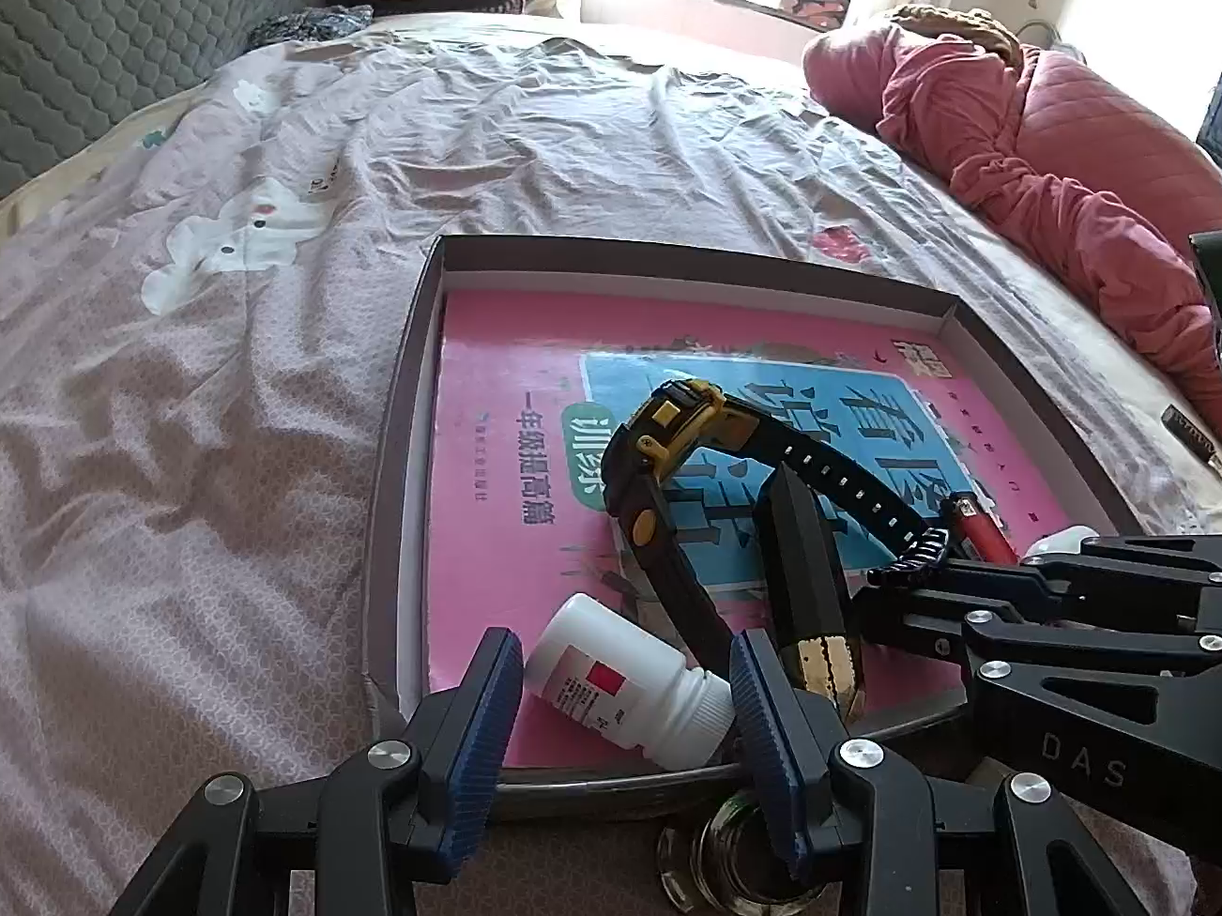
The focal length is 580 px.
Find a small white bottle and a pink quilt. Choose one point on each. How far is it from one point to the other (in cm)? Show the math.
Small white bottle: pixel (591, 664), depth ≈ 12.2 cm
Pink quilt: pixel (1061, 160), depth ≈ 59.8 cm
Gap in the image plane ≈ 87.1 cm
Depth gap = 59.8 - 12.2 = 47.6 cm
Total distance = sqrt(gap in the image plane^2 + depth gap^2) = sqrt(87.1^2 + 47.6^2) = 99.3 cm
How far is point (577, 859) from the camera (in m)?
0.118
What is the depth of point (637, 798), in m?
0.109
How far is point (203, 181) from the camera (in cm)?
27.9
